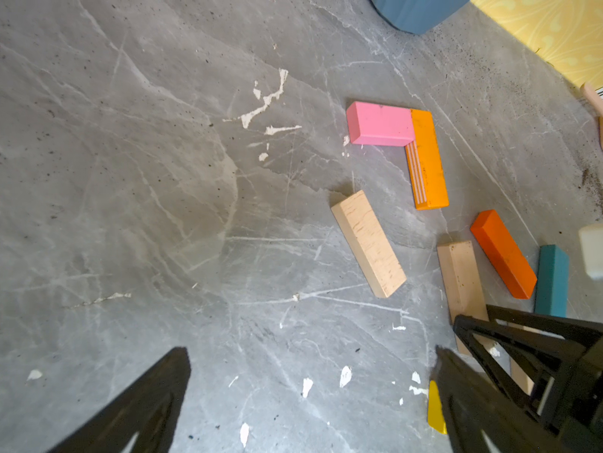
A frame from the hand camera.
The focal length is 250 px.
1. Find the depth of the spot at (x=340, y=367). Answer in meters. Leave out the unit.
0.180
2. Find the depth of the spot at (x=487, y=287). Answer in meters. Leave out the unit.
0.252
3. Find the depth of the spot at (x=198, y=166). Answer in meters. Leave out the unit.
0.162
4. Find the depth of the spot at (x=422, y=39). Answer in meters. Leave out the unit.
0.271
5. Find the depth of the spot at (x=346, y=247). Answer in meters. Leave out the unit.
0.196
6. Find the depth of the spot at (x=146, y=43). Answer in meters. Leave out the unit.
0.160
